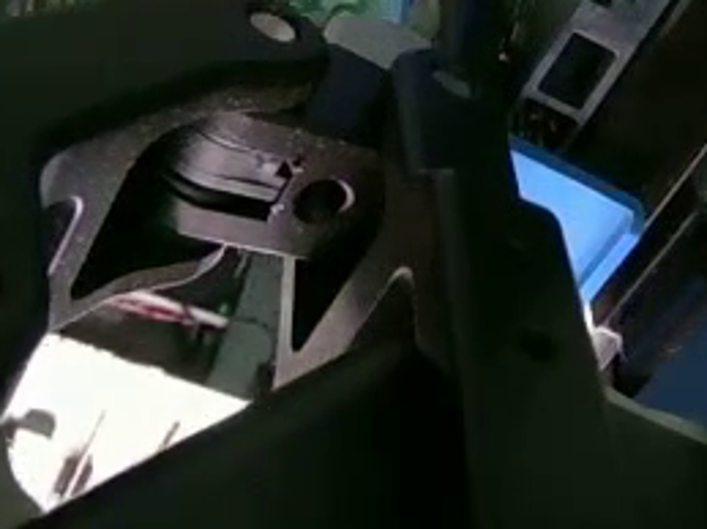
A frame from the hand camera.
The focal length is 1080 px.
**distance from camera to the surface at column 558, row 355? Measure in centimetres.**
8.5 centimetres

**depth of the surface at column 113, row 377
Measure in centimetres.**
37.6 centimetres

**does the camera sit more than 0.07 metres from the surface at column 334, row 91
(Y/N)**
Y

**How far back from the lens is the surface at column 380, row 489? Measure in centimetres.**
7.7 centimetres

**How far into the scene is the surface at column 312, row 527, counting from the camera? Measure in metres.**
0.073 metres

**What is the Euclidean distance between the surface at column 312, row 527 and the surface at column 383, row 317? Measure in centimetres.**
2.9 centimetres

